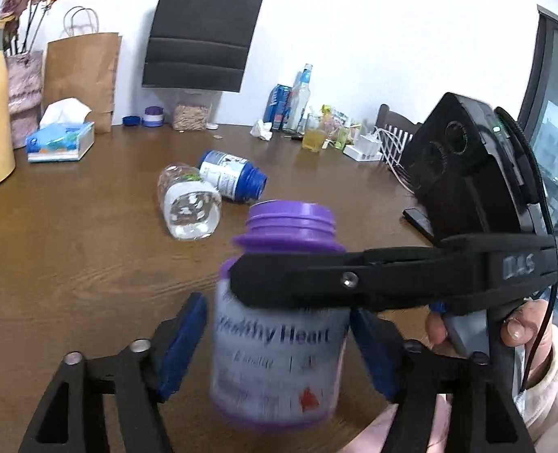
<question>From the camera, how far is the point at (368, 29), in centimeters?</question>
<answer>~71.8 centimeters</answer>
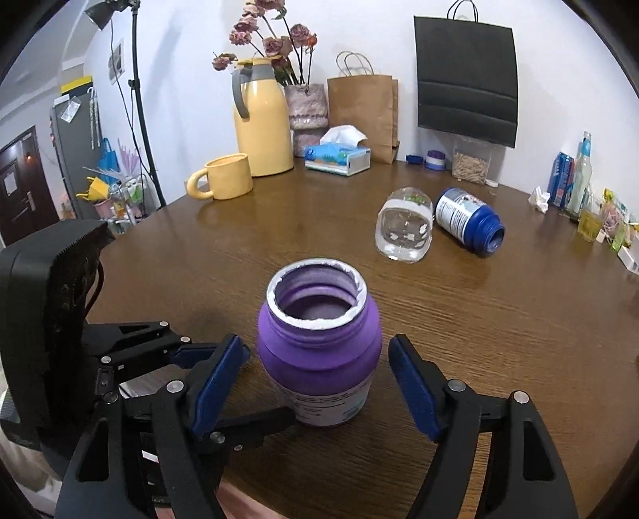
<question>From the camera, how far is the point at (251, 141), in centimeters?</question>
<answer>~50.4 centimeters</answer>
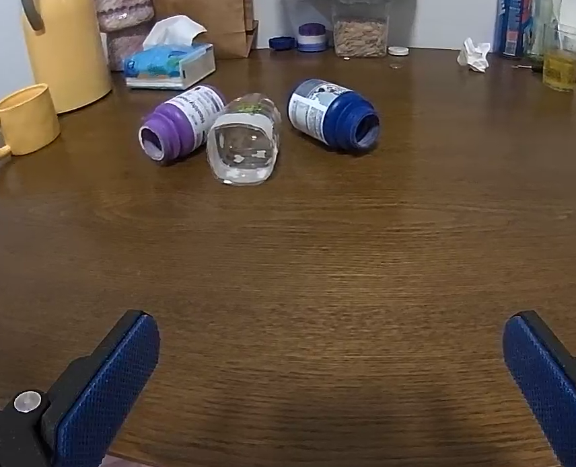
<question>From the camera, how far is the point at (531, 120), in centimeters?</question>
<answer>~46.2 centimeters</answer>
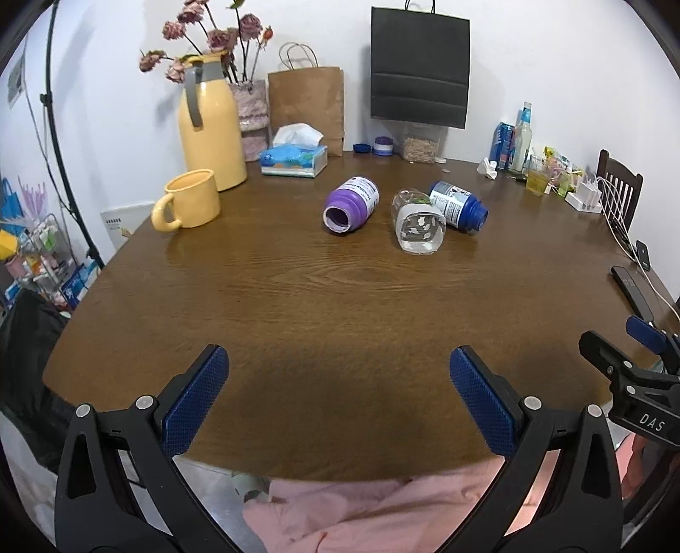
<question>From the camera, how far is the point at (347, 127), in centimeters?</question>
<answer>~69.8 centimeters</answer>
